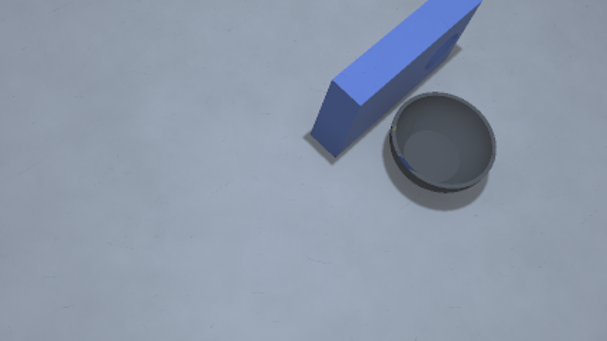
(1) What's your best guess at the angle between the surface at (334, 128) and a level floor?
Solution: about 90 deg
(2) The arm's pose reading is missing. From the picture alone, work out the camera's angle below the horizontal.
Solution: about 63 deg
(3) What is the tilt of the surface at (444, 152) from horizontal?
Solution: about 0 deg
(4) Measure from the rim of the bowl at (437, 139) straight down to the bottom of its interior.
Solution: about 41 millimeters
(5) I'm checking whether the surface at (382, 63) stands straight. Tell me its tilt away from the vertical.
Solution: about 90 deg
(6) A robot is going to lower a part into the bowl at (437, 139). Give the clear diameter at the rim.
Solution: about 103 millimeters
